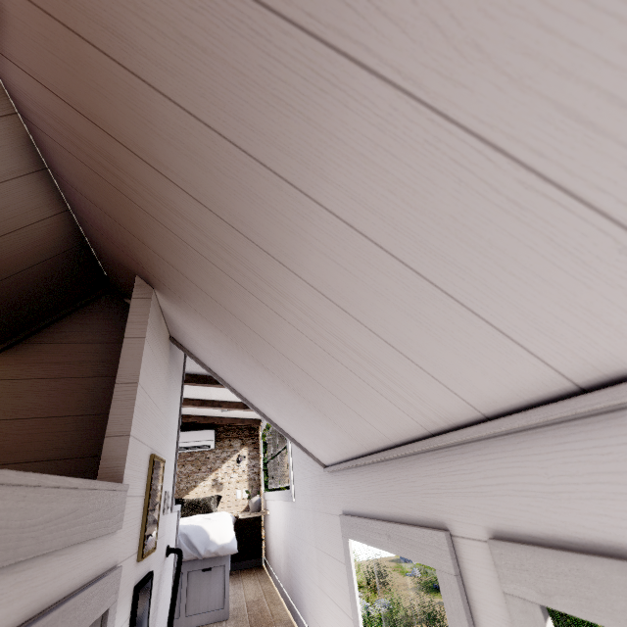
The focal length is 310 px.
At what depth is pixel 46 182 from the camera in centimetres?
142

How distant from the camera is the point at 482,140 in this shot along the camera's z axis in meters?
0.40

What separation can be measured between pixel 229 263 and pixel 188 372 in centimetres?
308

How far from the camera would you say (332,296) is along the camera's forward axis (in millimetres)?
786

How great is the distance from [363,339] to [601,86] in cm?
61

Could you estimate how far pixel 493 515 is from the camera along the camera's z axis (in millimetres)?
746

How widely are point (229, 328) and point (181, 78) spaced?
0.92 meters

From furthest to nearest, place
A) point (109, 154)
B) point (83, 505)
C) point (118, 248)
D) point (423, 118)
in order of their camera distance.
point (118, 248), point (109, 154), point (83, 505), point (423, 118)

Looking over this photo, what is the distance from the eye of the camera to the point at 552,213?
1.32 ft

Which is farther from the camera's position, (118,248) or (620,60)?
(118,248)

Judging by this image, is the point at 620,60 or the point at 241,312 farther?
the point at 241,312

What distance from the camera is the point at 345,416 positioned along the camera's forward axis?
1.25m

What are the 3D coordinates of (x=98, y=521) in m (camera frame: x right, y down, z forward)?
(-0.65, 0.63, 0.94)

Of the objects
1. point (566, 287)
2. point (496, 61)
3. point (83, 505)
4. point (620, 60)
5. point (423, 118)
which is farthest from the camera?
point (83, 505)

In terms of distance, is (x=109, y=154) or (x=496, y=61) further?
(x=109, y=154)

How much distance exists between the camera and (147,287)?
1.63 meters

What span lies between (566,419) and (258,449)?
5.91 m

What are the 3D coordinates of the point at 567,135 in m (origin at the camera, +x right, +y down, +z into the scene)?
(0.28, -0.20, 0.35)

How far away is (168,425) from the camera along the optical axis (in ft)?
6.90

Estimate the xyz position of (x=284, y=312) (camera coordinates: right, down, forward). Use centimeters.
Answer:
(-9, 0, 98)

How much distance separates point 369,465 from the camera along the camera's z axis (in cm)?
139

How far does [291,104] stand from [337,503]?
6.31 ft

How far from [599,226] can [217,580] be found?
4.09 metres
